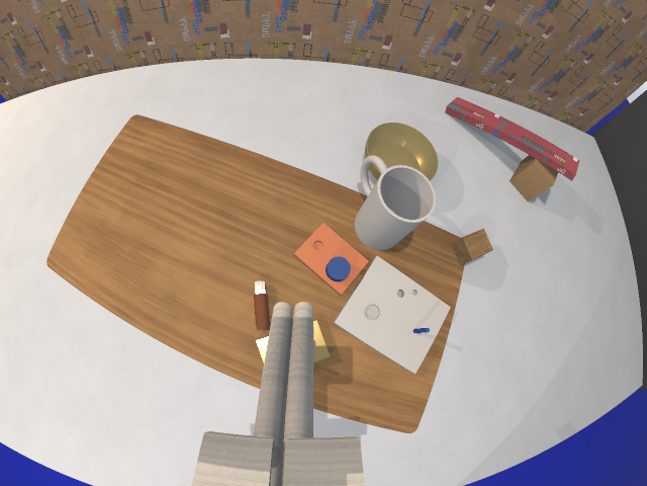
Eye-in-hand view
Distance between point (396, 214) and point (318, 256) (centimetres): 12.1
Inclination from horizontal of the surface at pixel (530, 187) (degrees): 90
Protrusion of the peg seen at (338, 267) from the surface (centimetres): 1.3
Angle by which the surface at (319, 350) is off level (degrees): 0
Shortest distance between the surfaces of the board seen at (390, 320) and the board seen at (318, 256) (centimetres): 0.4
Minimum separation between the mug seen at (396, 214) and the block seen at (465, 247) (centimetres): 7.7
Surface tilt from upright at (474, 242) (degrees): 90
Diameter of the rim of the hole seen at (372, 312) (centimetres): 1.9
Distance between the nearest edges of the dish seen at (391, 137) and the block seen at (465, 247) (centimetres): 8.5
